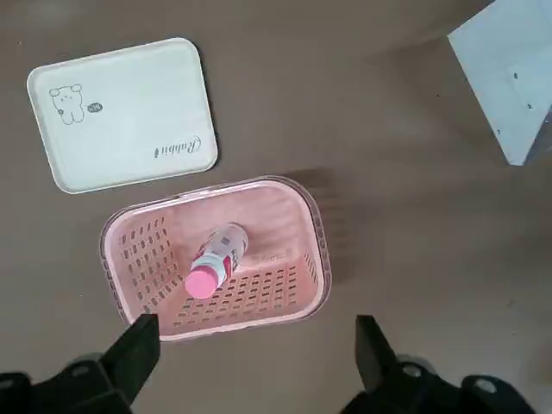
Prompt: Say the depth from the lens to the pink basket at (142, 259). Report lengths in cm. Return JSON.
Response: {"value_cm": 51.8}

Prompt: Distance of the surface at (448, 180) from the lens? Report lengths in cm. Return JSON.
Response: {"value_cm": 57.3}

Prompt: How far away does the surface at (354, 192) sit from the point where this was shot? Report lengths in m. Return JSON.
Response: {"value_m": 0.586}

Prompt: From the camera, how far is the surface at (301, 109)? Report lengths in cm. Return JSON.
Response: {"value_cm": 56.4}

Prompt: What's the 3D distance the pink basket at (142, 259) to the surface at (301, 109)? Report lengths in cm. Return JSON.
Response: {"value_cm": 35.3}

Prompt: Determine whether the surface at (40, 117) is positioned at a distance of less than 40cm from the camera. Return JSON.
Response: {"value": false}

